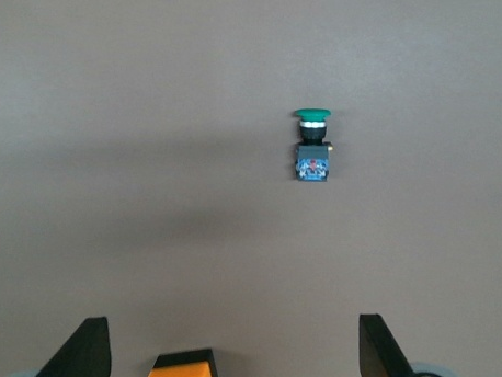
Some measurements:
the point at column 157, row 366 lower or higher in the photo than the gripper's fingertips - Lower.
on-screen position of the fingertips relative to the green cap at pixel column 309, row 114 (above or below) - Below.
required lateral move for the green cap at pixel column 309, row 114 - Right.
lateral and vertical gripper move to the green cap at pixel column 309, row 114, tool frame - Right 6.4 centimeters, up 8.3 centimeters.
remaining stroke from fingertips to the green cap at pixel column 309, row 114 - 30.1 centimeters.
